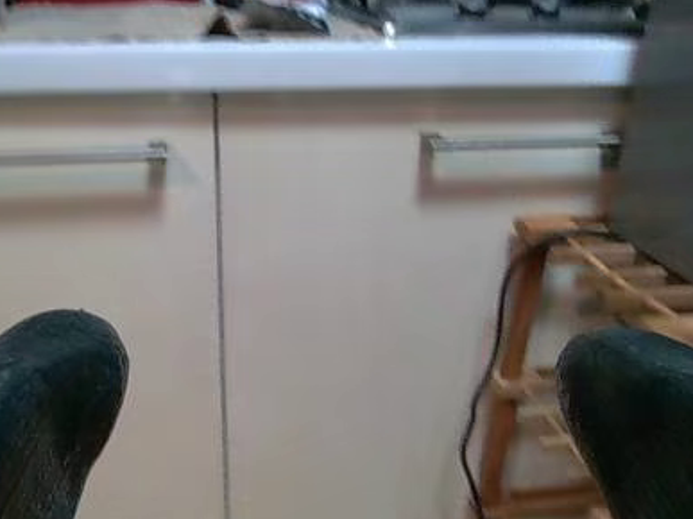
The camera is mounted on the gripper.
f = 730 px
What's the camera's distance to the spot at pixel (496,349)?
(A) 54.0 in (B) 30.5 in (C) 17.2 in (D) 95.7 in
B

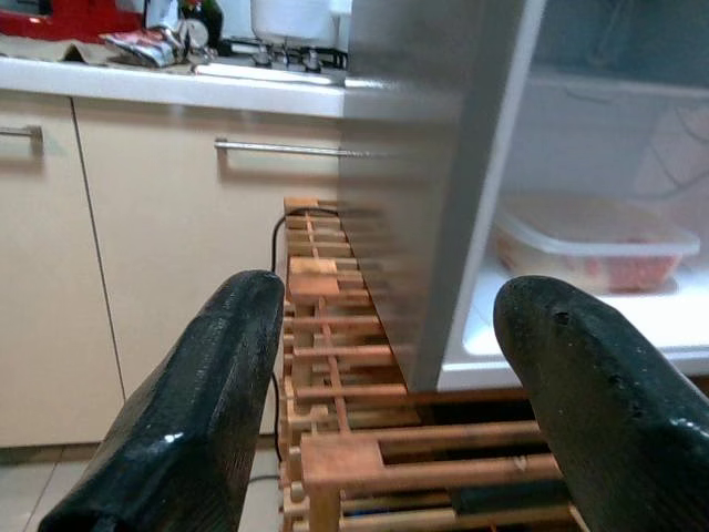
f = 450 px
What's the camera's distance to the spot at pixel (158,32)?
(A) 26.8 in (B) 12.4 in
A

